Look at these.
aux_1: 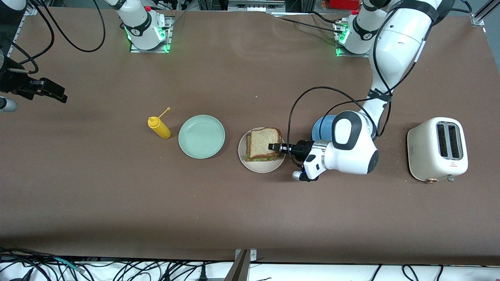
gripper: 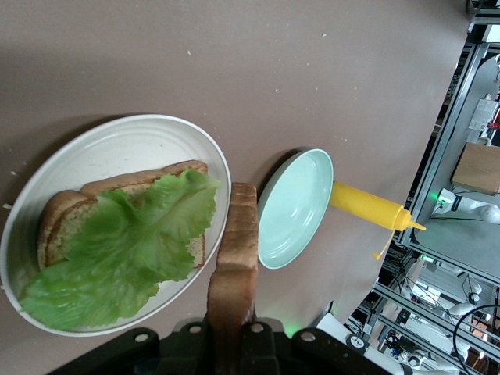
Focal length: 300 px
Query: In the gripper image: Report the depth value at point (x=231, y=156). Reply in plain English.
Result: Point (x=231, y=156) sits about 354 millimetres away.
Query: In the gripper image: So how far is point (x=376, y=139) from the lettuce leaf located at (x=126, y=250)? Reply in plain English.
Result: About 662 millimetres.
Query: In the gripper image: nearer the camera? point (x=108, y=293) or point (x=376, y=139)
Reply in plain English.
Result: Point (x=108, y=293) is the nearer one.
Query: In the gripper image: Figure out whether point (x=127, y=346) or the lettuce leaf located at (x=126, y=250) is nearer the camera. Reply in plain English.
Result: It looks like point (x=127, y=346) is nearer.
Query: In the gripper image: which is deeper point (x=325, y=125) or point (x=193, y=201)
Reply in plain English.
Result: Looks like point (x=325, y=125).
